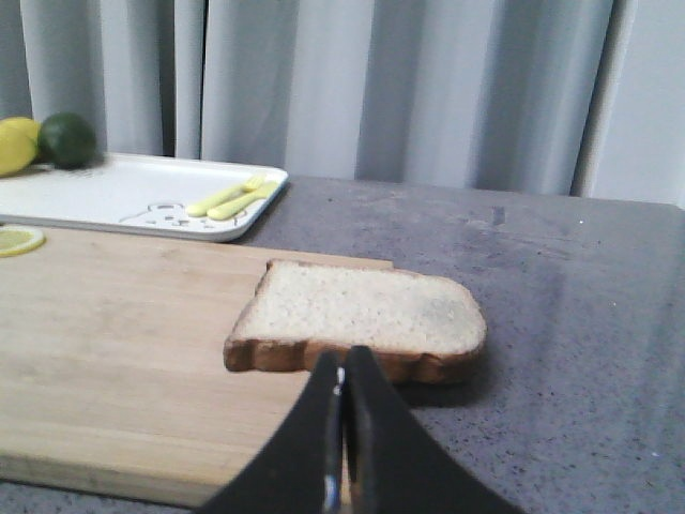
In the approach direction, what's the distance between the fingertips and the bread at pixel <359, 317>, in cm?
17.0 centimeters
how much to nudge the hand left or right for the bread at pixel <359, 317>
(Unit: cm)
0.7 centimeters right
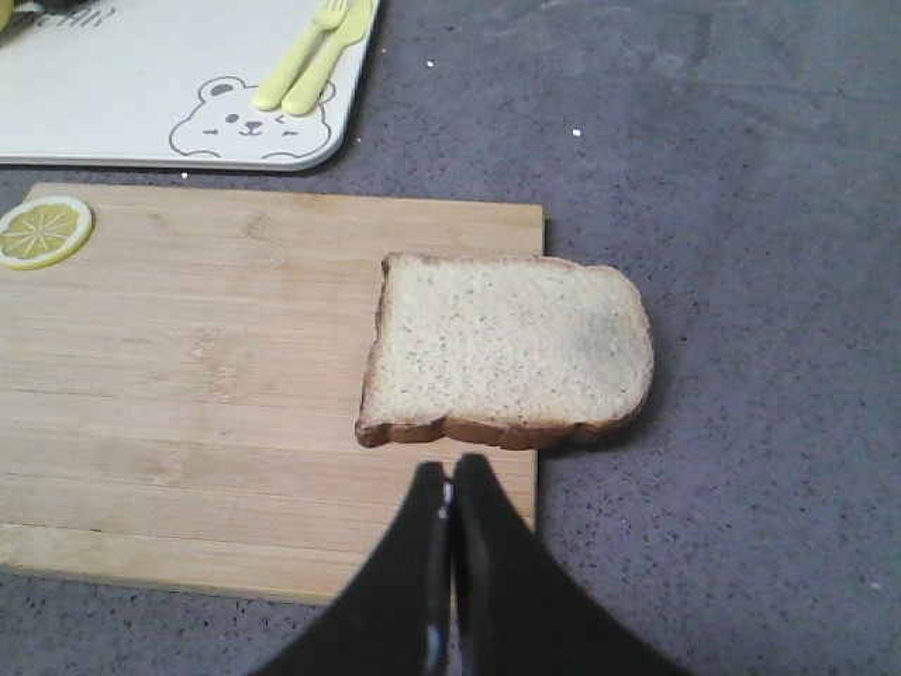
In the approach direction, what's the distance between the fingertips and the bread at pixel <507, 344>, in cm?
21.9 centimeters
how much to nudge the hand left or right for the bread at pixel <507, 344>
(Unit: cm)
2.6 centimeters right
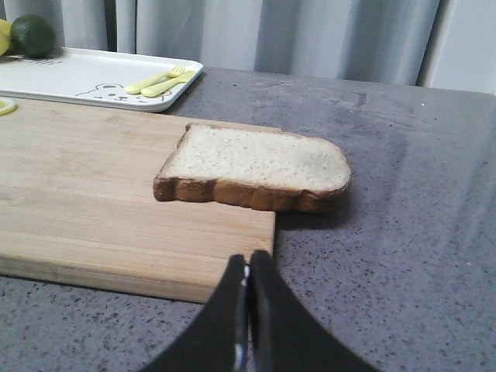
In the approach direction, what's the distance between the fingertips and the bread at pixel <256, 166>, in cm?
17.3 centimeters
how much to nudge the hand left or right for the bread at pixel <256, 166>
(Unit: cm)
0.4 centimeters right
